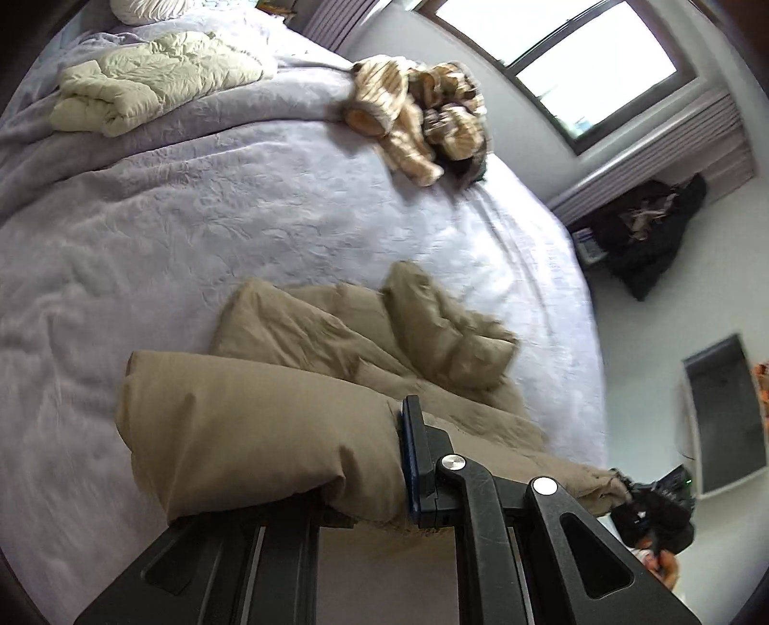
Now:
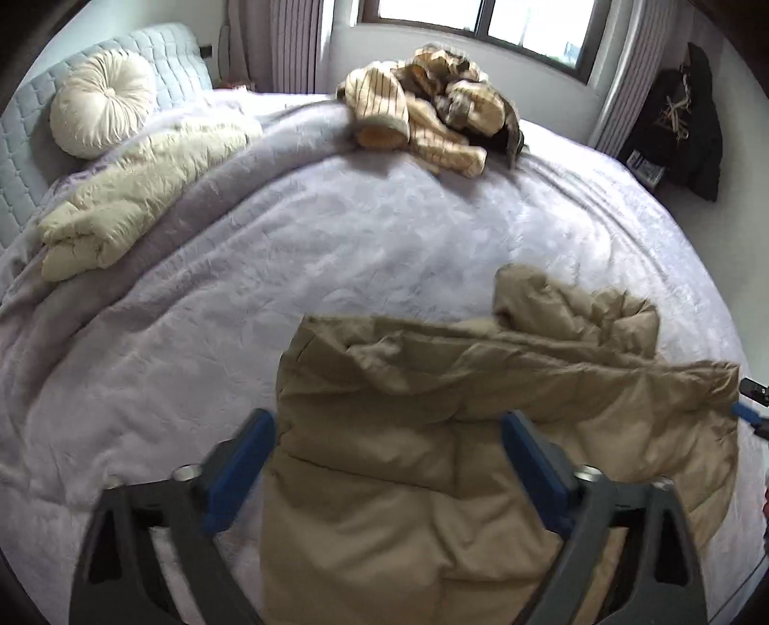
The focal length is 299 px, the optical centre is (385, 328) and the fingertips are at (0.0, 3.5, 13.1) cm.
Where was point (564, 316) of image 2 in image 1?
[431, 310]
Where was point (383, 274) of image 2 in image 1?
[313, 230]
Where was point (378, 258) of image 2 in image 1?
[314, 217]
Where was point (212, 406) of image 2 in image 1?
[153, 282]
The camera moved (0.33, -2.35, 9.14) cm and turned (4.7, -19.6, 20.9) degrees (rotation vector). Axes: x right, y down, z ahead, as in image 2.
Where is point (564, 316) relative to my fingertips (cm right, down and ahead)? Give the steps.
Same point in image 1: (431, 310)
Lens distortion: too large to triangulate
Depth by eye: about 25.0 cm
Right of the camera: about 17.1 cm
Down from the camera: about -1.1 cm
Offset = (right, down, depth) - fingertips = (17.1, -1.1, 25.0) - (0.0, 3.5, 13.1) = (17.1, -4.6, 11.9) cm
Between the fingers? no
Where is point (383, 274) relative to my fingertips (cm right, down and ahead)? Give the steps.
Same point in image 1: (313, 230)
Lens distortion: small
Corrected for the turn = (313, 230) rotated by (-4.7, 19.6, -20.9) degrees = (391, 272)
Shift in x = 391 - 383 = 8 px, too small to triangulate
Depth by eye: about 34.6 cm
Right of the camera = (x - centre x) * depth / focal length = (383 - 385) * 34.6 / 299 = -0.2 cm
Down from the camera = (y - centre y) * depth / focal length = (274 - 328) * 34.6 / 299 = -6.2 cm
Offset = (right, down, depth) - fingertips = (-0.2, -6.2, 34.6) - (0.0, 3.5, 13.1) = (-0.2, -9.7, 21.5) cm
Between the fingers? no
